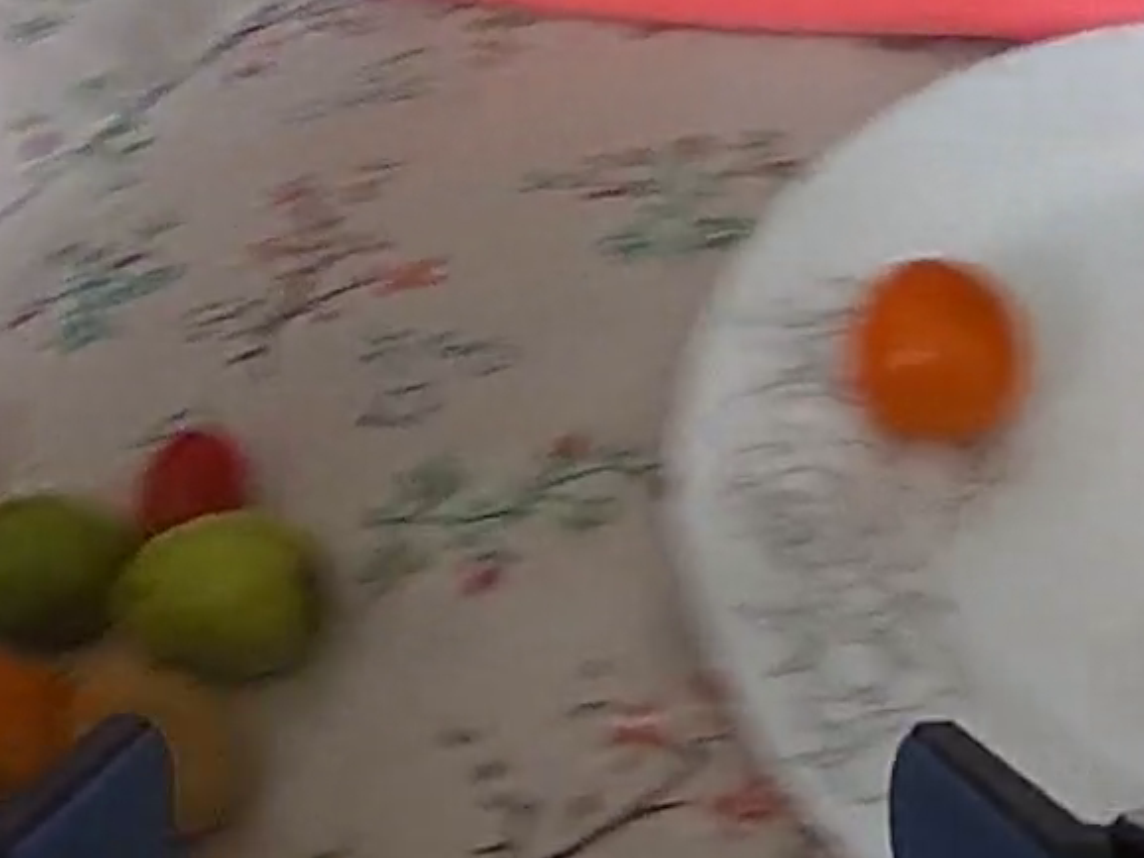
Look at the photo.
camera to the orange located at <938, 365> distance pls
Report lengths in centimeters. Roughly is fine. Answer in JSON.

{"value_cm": 23}

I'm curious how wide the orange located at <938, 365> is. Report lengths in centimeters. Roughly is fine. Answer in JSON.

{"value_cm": 3}

